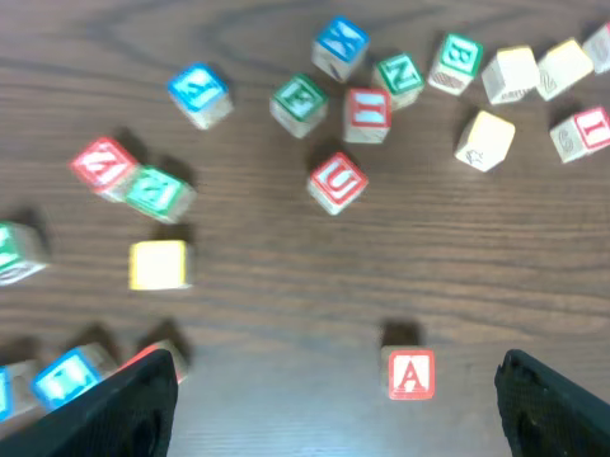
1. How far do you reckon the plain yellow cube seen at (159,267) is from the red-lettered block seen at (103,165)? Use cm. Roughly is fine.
Roughly 8 centimeters.
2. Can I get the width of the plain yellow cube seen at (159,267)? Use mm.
Roughly 34 millimeters.
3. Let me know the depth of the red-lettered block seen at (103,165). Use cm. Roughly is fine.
27 centimeters or so.
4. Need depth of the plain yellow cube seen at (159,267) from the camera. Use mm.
Around 266 millimeters.
